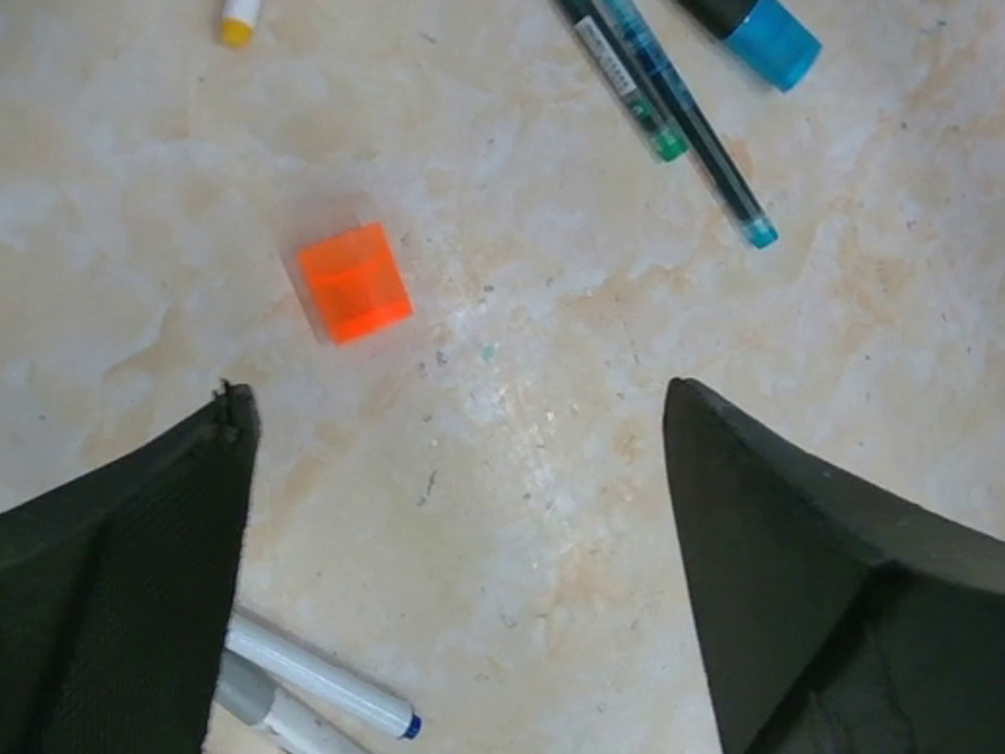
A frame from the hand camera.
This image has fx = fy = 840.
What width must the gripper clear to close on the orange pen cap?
27 millimetres
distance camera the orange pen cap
247 millimetres
